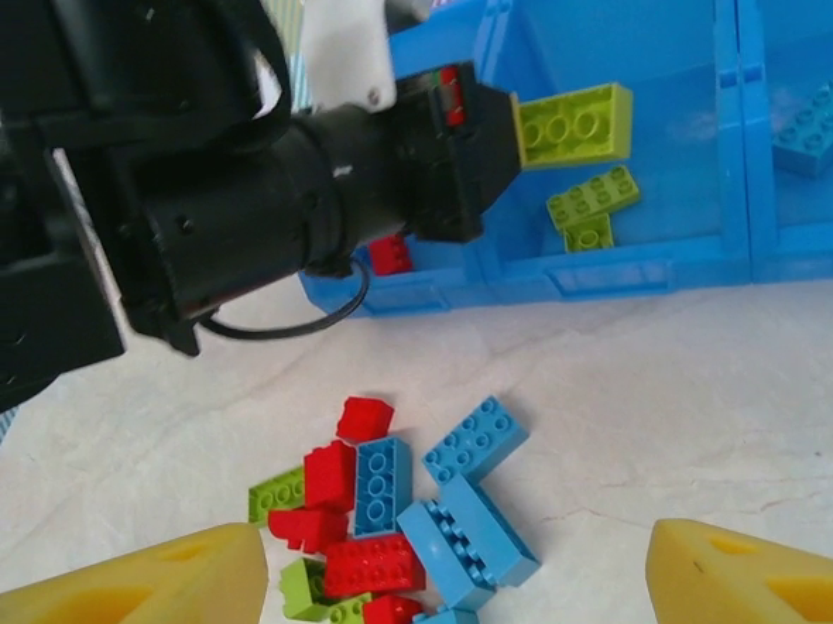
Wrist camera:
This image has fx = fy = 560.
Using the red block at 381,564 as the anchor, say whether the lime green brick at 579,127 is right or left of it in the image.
Right.

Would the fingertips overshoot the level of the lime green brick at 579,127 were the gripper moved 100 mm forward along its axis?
No.

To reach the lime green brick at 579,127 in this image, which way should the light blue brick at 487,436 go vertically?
Up.

